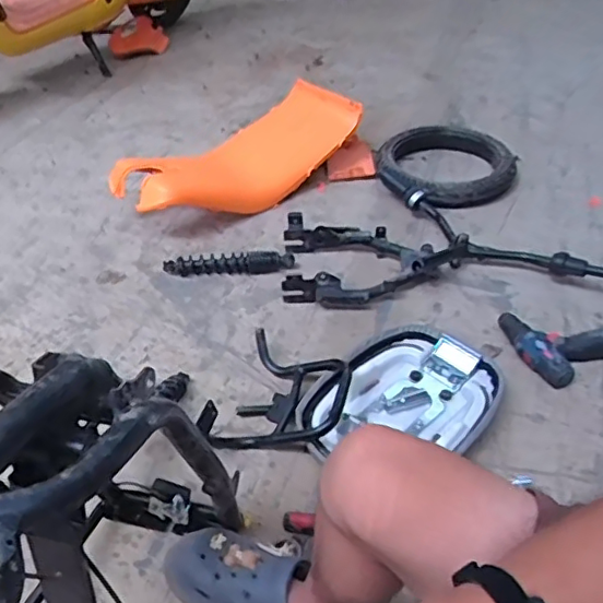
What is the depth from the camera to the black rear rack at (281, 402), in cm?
109.4
